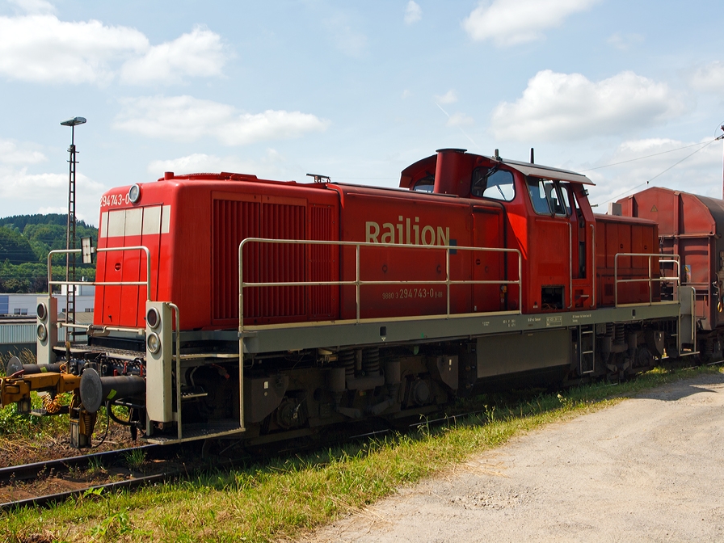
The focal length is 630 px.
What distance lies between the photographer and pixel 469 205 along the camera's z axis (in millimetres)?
9885

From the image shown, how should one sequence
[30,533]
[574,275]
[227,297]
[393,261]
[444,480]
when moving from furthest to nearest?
[574,275], [393,261], [227,297], [444,480], [30,533]

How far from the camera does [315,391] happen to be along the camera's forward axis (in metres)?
7.79

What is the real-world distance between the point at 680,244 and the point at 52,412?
14.0 metres

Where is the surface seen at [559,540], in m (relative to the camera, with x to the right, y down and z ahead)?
(1.41, 1.92, 4.53)

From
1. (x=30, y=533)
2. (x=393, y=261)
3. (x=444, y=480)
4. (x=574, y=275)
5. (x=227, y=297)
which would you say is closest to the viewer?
(x=30, y=533)

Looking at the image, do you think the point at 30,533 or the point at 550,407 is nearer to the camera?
the point at 30,533

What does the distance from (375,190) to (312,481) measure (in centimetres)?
448

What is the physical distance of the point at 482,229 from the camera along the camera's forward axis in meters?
10.1

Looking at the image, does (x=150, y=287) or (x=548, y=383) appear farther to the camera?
(x=548, y=383)

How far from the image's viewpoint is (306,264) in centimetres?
788

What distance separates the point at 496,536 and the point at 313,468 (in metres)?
2.33

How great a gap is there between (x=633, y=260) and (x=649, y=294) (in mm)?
795

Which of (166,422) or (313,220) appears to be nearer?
(166,422)

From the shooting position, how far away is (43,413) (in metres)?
6.72

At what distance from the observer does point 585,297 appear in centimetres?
1130

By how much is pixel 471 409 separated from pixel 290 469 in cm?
428

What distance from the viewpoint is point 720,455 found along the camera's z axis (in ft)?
22.4

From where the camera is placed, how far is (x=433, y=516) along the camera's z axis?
5.05m

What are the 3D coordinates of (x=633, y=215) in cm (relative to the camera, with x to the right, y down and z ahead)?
(684, -142, 1608)

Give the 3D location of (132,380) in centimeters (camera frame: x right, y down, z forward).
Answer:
(-231, 109, 630)

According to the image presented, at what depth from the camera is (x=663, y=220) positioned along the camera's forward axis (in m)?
15.5

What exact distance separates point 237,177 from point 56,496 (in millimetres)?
3909
